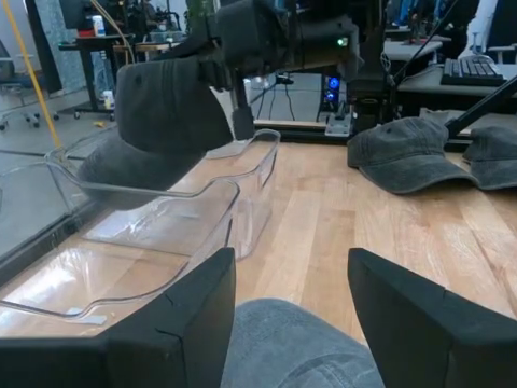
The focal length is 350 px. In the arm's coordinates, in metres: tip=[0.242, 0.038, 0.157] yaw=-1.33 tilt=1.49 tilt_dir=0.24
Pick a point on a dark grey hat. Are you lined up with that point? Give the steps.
Dark grey hat: pixel (167, 119)
Spot straight below the gripper: below the picture
Gap right in the picture ≈ -0.102 m
Gap up in the picture ≈ 0.266 m
Picture right, in the arm's axes = (cos(yaw), sin(yaw)) = (cos(-1.33), sin(-1.33)) = (0.238, -0.971)
Picture up, in the arm's axes = (-sin(yaw), cos(yaw)) = (0.971, 0.238)
Move = gap right · picture right + gap up · picture up = -0.102 · (0.238, -0.971) + 0.266 · (0.971, 0.238) = (0.234, 0.162) m
Target = tip + move = (0.242, 0.038) + (0.234, 0.162) = (0.476, 0.200) m
Distance to move = √(0.234² + 0.162²) = 0.285 m
Lined up (within 0.02 m)? 0.285 ≥ 0.02, so no
